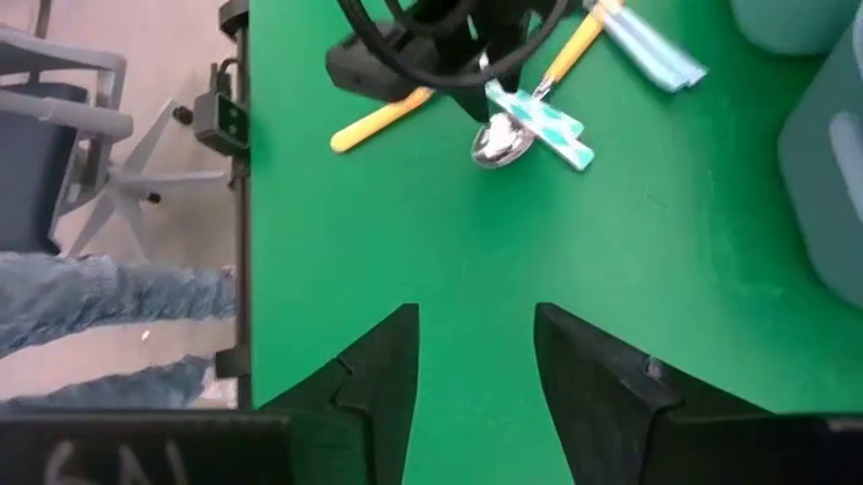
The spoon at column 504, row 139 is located 10.2 in from the end effector's fingertips.
